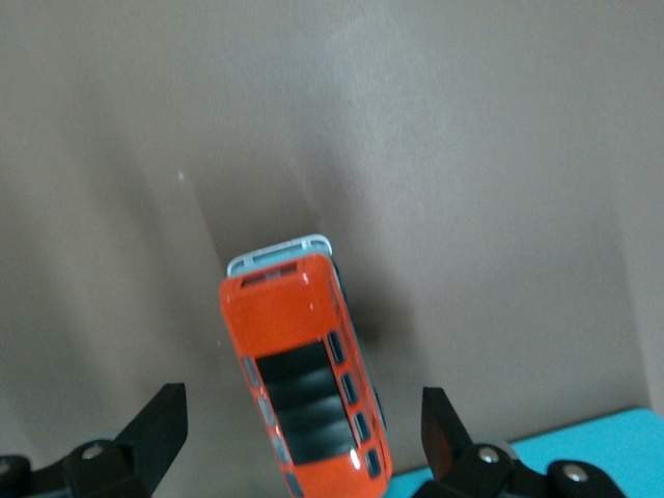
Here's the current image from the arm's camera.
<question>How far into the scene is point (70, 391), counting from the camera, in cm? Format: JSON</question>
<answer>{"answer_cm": 21.0}</answer>
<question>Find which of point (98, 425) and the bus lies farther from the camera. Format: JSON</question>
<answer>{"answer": "point (98, 425)"}</answer>
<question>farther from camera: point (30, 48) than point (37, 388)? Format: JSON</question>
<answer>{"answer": false}</answer>
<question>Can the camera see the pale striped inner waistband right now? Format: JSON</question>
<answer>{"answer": false}</answer>
